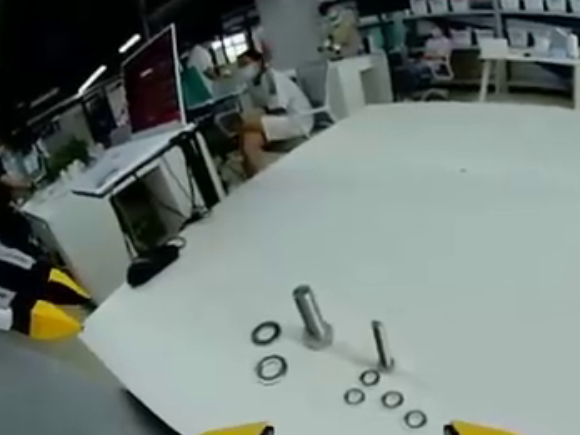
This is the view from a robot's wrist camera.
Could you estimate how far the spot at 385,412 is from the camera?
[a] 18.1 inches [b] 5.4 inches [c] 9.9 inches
[c]
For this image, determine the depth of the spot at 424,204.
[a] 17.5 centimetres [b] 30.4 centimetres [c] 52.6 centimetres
[c]
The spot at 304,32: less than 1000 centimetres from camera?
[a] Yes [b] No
[a]
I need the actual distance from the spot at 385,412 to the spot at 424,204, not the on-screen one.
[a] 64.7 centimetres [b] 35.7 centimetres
[b]
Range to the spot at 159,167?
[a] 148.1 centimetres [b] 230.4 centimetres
[b]
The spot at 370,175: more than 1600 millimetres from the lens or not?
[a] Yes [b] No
[b]
